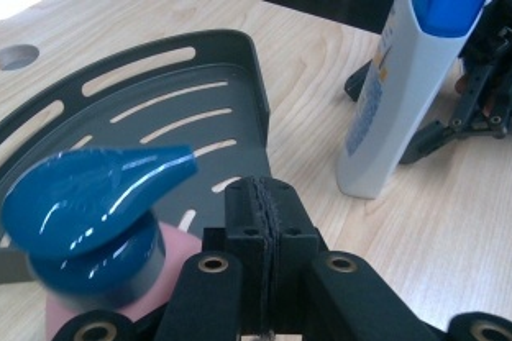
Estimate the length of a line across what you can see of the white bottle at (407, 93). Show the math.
Physical span ≈ 3.8 cm
Endpoints: (370, 72), (428, 105)
Apparent span = √((428 - 370)² + (105 - 72)²) = 67 px
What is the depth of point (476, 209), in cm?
25.9
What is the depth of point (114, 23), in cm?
42.1
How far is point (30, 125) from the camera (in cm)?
29.9
